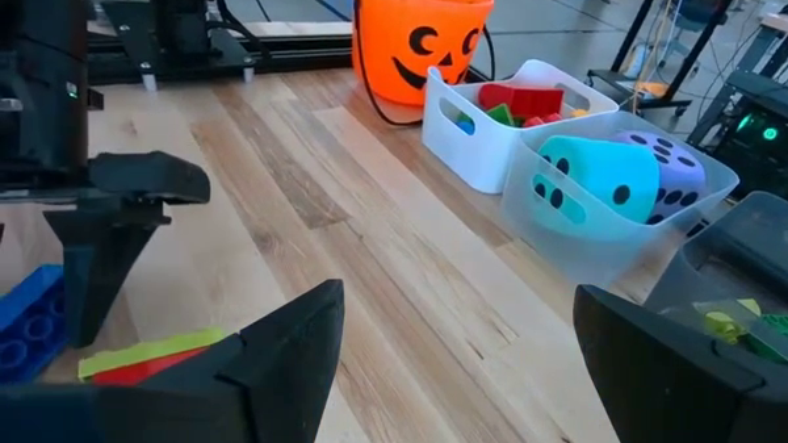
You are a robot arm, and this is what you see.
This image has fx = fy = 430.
Q: sideways offset the blue brick vs gripper
A: 214 mm left, more or less.
Q: Is the white bin at (474, 153) left or right of the robot hand?
A: Right.
Q: Determine the axial distance between the fingertips and the blue brick.
A: 94 mm more.
Q: What's the approach distance from the fingertips to the white bin at (474, 153)?
A: Approx. 322 mm.
Q: Vertically, in the gripper's view, how far is the blue brick from the jaws' center line?
A: Move 70 mm down.
